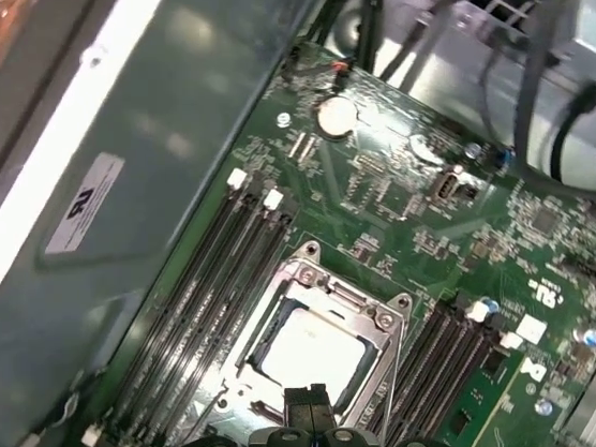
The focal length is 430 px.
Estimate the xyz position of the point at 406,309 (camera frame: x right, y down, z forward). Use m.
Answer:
(0.057, 0.045, 0.223)

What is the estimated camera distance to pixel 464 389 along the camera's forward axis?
21.7 centimetres

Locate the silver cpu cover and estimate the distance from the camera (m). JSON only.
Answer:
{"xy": [355, 299], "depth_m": 0.218}

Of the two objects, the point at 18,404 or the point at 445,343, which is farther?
the point at 445,343

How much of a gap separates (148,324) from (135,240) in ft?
0.237

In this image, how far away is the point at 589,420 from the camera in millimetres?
214

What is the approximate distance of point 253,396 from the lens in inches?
8.50

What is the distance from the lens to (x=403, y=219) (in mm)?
226

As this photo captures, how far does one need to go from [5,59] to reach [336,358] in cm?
18.5

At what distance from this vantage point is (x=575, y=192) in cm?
22.0

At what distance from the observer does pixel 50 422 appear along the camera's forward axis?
186mm

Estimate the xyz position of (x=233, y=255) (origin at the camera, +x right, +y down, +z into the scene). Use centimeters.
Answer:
(-3.4, 1.7, 22.0)

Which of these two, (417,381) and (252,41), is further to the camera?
(417,381)

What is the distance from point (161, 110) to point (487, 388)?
0.188 metres

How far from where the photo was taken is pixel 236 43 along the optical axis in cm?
15.8

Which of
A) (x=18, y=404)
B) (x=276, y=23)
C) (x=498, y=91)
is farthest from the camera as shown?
(x=498, y=91)

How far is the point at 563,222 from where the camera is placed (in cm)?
22.8
